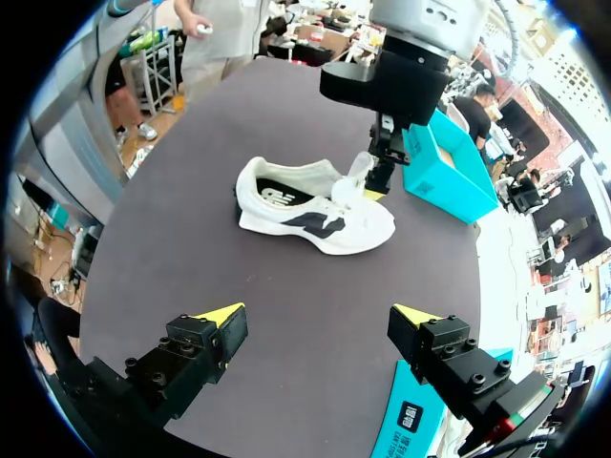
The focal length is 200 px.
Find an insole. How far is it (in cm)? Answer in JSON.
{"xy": [277, 193], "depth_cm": 32.8}
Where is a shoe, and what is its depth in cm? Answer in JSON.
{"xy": [310, 202], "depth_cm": 27.1}
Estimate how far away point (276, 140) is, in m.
0.43
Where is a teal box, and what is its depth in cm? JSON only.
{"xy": [461, 190], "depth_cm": 42.5}
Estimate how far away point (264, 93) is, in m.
0.50
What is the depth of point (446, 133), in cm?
61.2
